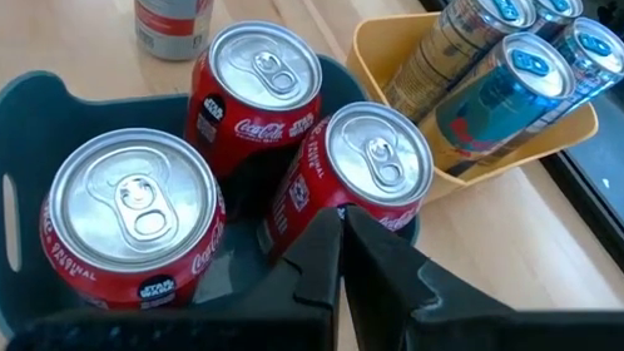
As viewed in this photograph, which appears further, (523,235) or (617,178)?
(617,178)

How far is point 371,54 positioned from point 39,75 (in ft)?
0.774

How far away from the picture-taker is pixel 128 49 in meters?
0.318

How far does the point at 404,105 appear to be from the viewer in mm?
345

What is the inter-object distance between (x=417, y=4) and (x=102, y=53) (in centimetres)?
35.6

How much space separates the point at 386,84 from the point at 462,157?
0.349ft

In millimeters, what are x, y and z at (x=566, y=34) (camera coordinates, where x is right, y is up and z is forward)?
(181, 100, 284)

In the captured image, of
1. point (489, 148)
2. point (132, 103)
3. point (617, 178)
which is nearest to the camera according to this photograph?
point (132, 103)

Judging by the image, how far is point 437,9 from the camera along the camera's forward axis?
469 millimetres

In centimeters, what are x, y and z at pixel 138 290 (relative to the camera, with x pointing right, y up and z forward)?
(-5.9, -3.9, 13.8)

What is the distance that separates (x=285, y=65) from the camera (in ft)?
0.634

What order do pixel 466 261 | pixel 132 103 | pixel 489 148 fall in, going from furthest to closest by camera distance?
pixel 466 261
pixel 489 148
pixel 132 103

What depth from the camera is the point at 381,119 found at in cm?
19.8

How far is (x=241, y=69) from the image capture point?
18.4cm

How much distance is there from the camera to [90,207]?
13.6cm

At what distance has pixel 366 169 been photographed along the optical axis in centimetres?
18.2

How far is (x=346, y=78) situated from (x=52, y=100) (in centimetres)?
17.2

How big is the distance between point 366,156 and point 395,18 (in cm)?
17.9

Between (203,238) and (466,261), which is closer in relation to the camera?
(203,238)

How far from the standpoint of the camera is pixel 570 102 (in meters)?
0.299

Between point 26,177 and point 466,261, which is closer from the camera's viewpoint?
point 26,177

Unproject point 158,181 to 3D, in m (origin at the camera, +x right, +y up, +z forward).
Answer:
(-0.056, -0.002, 0.148)

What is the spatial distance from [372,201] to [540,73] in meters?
0.151
